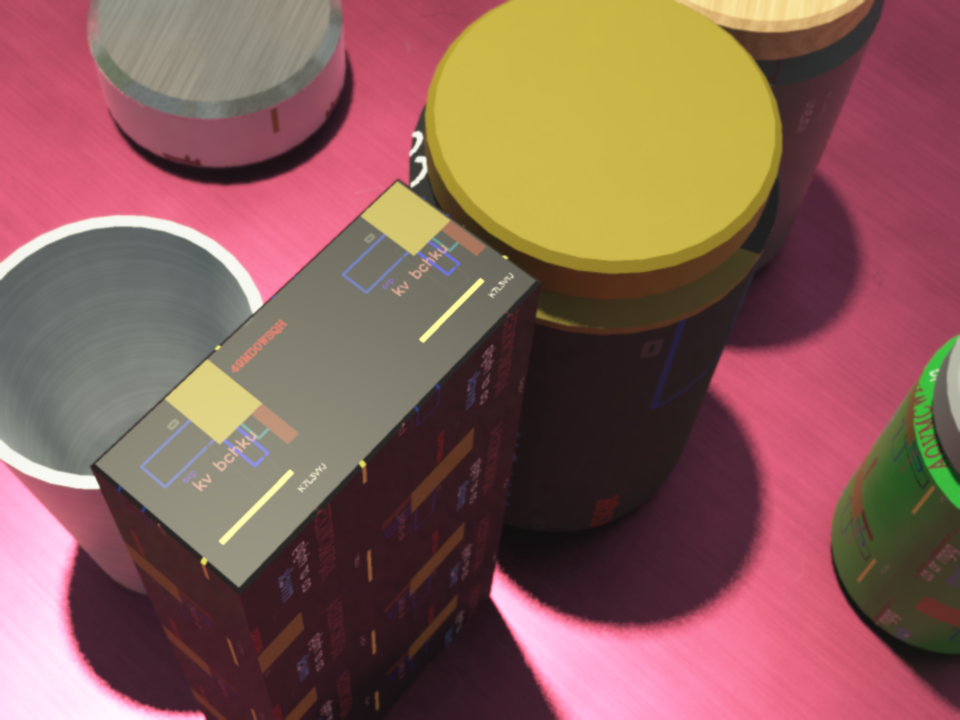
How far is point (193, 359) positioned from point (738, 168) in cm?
16.6

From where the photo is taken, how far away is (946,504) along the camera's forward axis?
36.7cm

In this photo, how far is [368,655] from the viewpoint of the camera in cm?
35.6

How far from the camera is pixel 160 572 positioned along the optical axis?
11.31 inches

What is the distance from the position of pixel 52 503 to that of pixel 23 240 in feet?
0.52

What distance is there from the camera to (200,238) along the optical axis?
36.8 centimetres

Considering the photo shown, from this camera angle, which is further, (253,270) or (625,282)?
(253,270)

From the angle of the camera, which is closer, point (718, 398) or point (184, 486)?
point (184, 486)

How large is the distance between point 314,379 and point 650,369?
11.3 cm

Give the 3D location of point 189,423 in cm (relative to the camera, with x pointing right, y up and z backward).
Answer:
(-5.2, -1.1, -26.2)

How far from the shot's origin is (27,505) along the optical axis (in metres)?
0.45

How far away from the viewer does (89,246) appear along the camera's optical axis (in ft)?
1.22

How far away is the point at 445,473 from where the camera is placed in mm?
310

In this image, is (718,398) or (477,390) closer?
(477,390)

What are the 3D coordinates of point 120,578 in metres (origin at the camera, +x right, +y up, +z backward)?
(-0.103, -0.063, -0.423)

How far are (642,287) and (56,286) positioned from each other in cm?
15.3

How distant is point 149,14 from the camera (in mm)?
492
